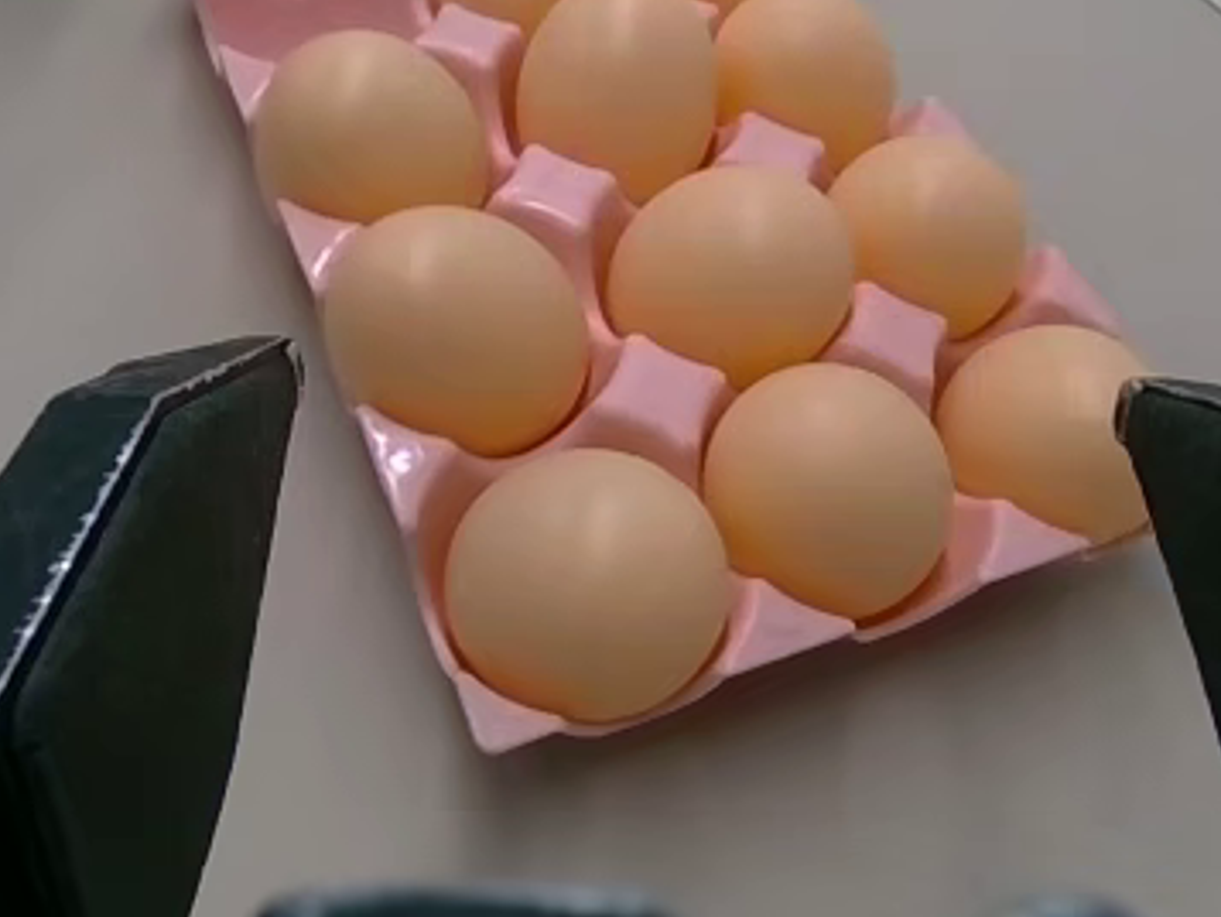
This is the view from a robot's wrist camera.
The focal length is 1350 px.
Does the egg at (x=456, y=333) measure wider than 8.5 centimeters across? (Y/N) N
